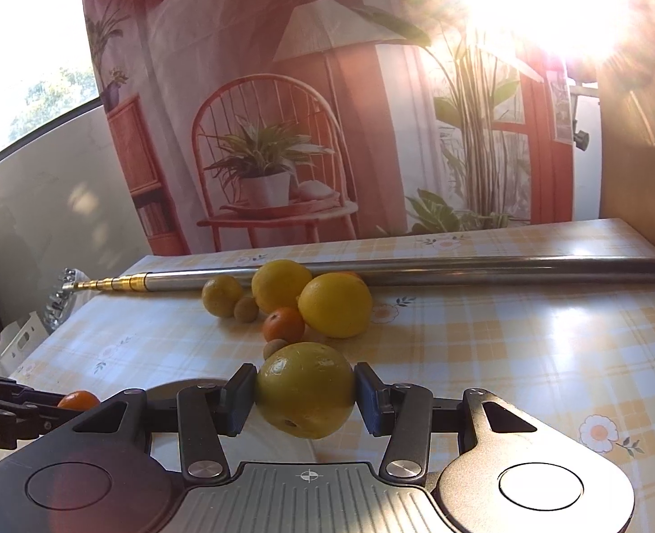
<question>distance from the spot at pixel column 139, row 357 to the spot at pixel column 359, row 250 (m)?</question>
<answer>0.306 m</answer>
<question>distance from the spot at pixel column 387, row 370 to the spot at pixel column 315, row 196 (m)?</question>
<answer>0.597 m</answer>
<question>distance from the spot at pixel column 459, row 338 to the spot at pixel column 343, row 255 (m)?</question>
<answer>0.221 m</answer>
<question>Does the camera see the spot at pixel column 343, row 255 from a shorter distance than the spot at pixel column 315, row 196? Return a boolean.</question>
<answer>true</answer>
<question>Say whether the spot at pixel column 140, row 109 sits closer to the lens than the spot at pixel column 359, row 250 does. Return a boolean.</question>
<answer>false</answer>
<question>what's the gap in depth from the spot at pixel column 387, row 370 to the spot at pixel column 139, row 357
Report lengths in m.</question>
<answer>0.074 m</answer>
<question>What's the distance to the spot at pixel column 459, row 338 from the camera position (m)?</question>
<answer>0.258 m</answer>
